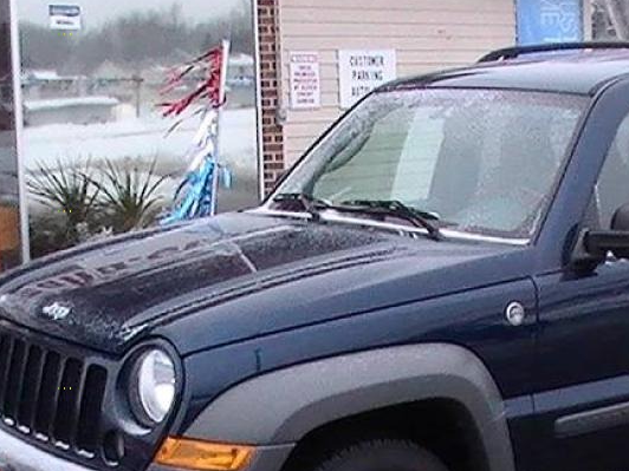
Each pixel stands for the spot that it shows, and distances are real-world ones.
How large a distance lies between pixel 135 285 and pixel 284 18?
25.7 feet

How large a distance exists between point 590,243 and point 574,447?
2.18ft

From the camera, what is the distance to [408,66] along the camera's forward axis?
12974 mm

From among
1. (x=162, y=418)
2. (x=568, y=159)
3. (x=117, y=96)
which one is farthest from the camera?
(x=117, y=96)

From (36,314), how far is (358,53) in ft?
27.2

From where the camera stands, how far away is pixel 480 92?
5.38m

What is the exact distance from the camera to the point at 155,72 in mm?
11415

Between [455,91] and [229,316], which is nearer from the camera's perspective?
[229,316]

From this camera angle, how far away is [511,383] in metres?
4.49

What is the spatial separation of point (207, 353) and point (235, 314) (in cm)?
16

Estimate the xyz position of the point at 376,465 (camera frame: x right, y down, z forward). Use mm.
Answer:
(179, 667, 4207)

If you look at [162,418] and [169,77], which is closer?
[162,418]

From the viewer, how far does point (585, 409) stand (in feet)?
15.2

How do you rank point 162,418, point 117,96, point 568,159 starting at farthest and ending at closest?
point 117,96
point 568,159
point 162,418

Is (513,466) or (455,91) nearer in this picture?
(513,466)

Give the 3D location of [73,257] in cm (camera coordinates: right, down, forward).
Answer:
(-84, 8, 515)

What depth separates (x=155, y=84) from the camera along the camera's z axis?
1145 centimetres

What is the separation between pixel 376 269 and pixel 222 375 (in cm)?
67

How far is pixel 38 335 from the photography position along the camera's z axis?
4544mm

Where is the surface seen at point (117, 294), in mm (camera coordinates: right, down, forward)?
(-594, 179, 4464)

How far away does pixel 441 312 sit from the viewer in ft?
14.3

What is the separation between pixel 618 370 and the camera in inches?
187

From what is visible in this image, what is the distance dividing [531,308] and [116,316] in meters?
1.28
